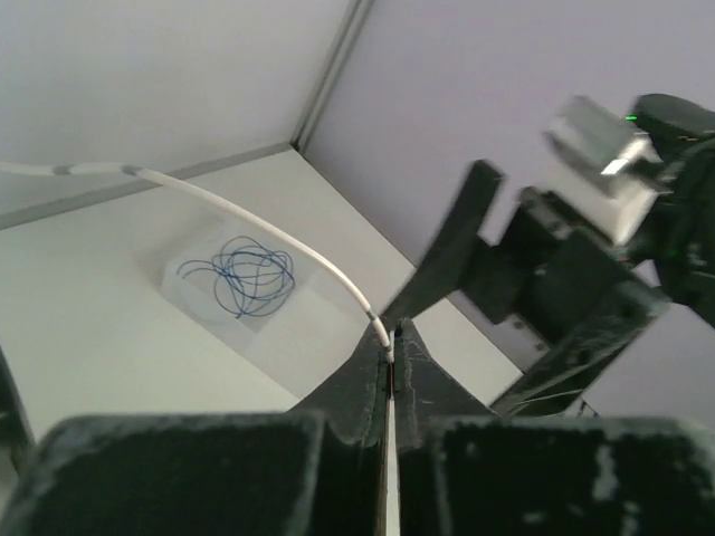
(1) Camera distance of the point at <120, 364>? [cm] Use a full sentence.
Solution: The point at <120, 364> has a depth from the camera of 57.4cm.
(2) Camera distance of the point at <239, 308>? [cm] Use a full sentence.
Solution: The point at <239, 308> has a depth from the camera of 68.2cm.
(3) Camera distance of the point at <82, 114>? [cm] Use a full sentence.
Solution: The point at <82, 114> has a depth from the camera of 61.2cm.
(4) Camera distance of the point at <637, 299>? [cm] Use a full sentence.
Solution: The point at <637, 299> has a depth from the camera of 21.7cm.
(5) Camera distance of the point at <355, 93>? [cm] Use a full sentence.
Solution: The point at <355, 93> has a depth from the camera of 91.1cm.
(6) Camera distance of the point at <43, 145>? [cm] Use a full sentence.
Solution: The point at <43, 145> has a depth from the camera of 60.7cm.
